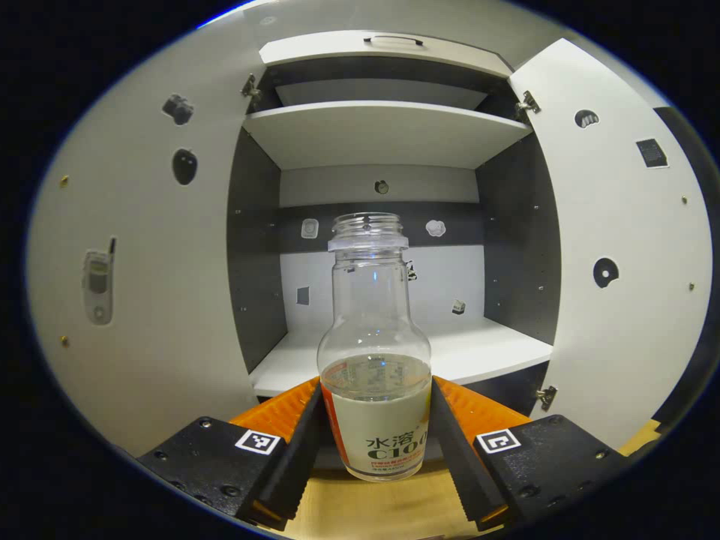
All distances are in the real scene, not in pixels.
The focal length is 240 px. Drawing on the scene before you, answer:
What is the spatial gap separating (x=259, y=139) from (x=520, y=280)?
0.592 m

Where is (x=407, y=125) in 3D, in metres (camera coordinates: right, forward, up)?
(0.077, 0.344, 0.288)

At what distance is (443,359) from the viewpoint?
0.353 metres

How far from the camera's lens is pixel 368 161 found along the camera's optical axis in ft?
1.675

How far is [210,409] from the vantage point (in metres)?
0.169

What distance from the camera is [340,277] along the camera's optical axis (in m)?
0.111

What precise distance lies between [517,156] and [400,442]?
1.757 ft

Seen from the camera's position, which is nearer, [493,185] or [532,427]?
[532,427]

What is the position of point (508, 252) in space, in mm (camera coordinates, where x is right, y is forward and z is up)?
(317, 442, 45)

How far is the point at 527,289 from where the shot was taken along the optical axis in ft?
1.247

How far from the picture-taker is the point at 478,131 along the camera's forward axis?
336mm

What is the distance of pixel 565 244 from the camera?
0.262 meters

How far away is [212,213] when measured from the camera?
230 millimetres

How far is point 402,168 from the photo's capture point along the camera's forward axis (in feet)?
1.748

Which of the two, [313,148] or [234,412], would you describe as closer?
[234,412]

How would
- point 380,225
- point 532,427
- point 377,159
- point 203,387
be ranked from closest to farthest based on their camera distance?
point 532,427, point 380,225, point 203,387, point 377,159

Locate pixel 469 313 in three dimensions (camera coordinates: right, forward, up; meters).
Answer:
(0.278, 0.559, -0.125)

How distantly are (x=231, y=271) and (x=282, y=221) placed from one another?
0.268 metres

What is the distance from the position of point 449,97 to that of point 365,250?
586 mm

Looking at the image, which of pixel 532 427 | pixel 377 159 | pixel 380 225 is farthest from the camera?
pixel 377 159

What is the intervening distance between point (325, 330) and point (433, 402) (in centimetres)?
45.9

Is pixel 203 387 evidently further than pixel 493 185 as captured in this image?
No

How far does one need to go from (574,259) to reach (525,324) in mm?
202
